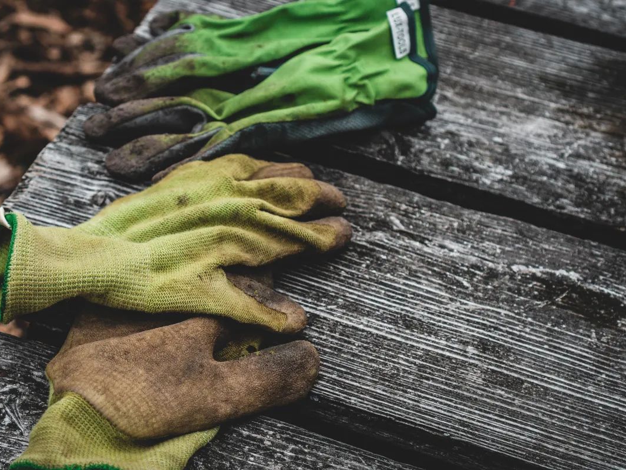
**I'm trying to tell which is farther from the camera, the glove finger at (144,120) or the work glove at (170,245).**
the glove finger

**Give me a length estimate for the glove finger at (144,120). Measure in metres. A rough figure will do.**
0.09 metres

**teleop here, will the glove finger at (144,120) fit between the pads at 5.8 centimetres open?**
yes

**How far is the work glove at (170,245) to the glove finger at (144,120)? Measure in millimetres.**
128 millimetres

